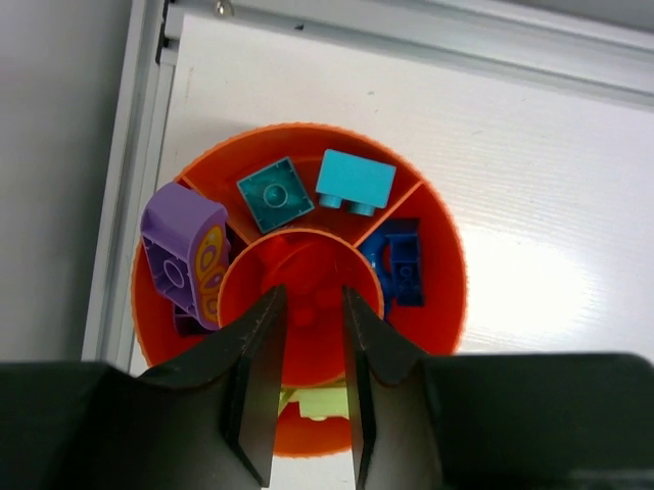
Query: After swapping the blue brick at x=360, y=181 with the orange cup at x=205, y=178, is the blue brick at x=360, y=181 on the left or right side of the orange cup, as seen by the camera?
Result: Left
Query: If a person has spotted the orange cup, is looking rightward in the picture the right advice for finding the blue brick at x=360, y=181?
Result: Yes
